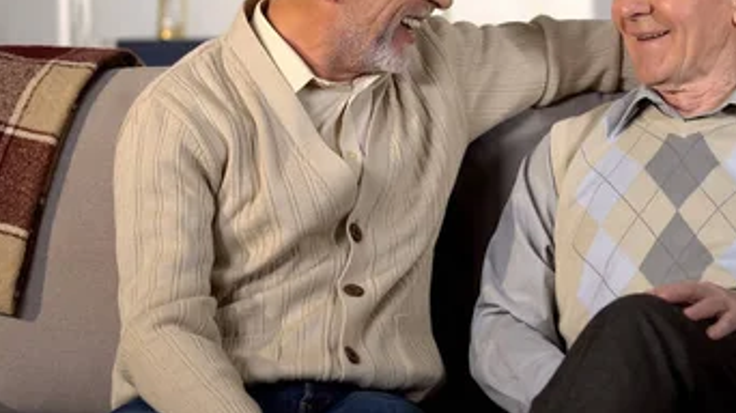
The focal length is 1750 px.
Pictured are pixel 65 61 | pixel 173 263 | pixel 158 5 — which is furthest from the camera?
pixel 158 5

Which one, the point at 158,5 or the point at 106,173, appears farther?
the point at 158,5

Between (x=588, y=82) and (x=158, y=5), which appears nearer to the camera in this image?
(x=588, y=82)

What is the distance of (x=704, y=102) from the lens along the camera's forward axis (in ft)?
7.21

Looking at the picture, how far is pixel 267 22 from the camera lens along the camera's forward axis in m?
2.22

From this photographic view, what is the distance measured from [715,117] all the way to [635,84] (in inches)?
8.2

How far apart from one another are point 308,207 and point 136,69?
1.56 feet

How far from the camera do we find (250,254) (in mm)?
2108

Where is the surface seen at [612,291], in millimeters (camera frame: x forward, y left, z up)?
(2078, -290, -101)

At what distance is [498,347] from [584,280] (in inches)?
5.2

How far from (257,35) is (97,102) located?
31 centimetres

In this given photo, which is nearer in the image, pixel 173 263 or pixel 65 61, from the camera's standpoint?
pixel 173 263

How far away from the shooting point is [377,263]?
2127mm

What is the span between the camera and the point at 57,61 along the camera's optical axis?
2435mm

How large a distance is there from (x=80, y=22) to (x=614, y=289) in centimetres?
406

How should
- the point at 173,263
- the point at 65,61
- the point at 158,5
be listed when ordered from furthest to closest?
the point at 158,5 > the point at 65,61 > the point at 173,263

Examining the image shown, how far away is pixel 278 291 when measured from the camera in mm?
2104

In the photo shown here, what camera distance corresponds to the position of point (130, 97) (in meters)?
2.39

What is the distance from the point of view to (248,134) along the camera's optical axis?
2.11 meters

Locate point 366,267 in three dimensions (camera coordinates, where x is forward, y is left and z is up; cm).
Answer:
(212, 0, -7)

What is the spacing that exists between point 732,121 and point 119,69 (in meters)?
0.87

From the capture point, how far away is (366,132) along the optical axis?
7.10 ft

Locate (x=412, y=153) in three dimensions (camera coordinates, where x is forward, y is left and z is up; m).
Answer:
(2.17, -0.05, 0.07)
